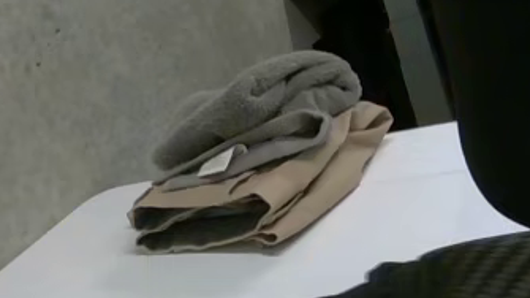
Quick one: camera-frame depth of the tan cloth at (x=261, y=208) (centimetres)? 54.1 cm.
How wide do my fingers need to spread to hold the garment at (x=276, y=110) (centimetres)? 8.4 cm.
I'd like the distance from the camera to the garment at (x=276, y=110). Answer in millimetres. 581 mm.
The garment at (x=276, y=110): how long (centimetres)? 22.1 cm.
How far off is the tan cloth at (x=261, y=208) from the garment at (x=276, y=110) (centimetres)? 9.7 cm.
